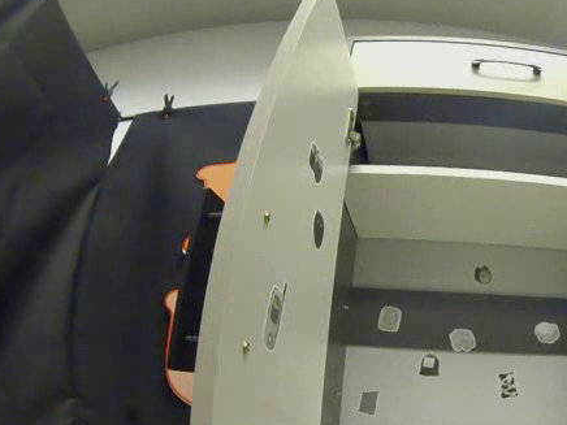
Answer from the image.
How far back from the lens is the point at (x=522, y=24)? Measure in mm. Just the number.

1721

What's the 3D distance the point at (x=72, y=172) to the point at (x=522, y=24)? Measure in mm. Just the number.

2110

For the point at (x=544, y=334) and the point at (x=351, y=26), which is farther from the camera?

point at (x=351, y=26)

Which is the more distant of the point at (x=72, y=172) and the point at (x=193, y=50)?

point at (x=193, y=50)

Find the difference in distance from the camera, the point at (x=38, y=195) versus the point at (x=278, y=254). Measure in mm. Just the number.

558

